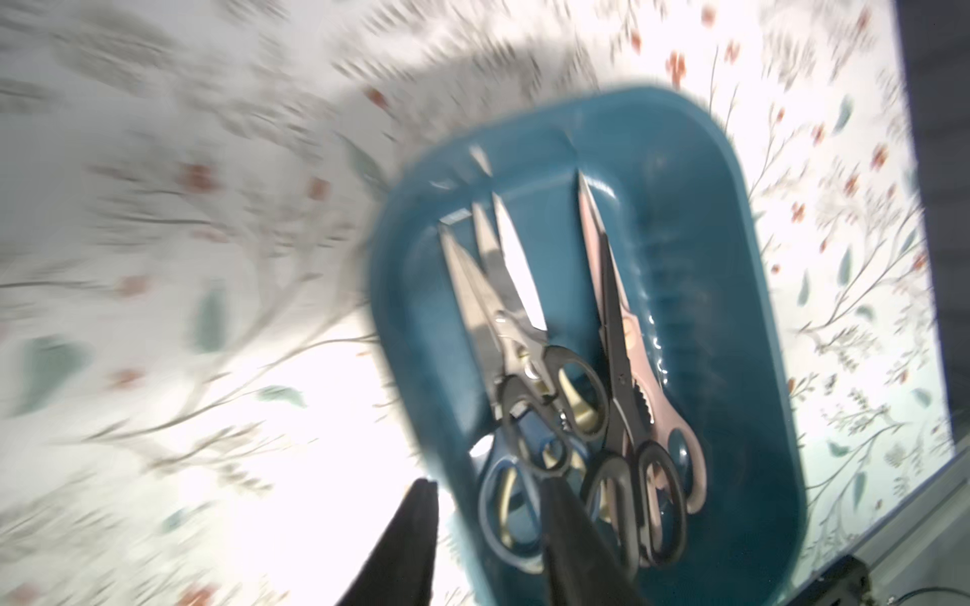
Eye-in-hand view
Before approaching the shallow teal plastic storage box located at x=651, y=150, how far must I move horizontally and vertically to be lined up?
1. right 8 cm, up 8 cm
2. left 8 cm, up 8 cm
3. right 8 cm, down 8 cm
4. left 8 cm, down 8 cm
1. right 8 cm, up 8 cm
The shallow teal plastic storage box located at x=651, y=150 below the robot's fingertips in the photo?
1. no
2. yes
1. no
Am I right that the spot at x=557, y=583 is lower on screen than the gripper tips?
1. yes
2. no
1. yes
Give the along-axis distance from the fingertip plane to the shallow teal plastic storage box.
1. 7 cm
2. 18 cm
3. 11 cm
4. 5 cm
3. 11 cm
